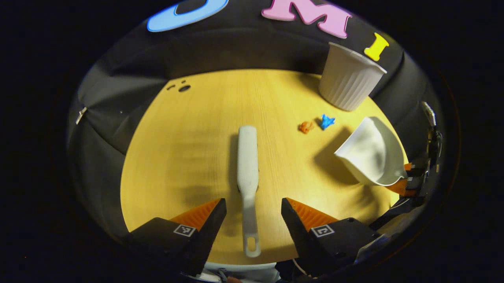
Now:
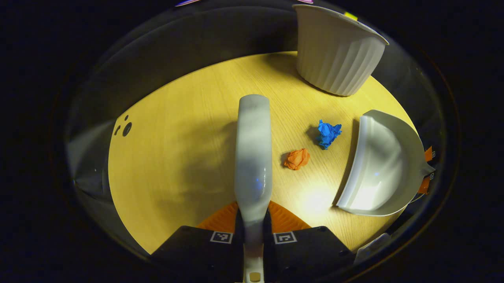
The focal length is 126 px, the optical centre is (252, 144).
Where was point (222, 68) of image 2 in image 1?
[271, 74]
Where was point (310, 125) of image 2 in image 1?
[317, 117]
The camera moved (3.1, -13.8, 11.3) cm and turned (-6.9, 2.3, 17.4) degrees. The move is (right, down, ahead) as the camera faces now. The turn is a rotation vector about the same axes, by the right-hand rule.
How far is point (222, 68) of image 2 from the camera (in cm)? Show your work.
In image 1: (271, 74)
Lens distortion: too large to triangulate
Estimated depth ≈ 25.3 cm
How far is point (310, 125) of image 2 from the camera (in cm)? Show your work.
In image 1: (317, 117)
Lens distortion: too large to triangulate
Estimated depth ≈ 20.3 cm
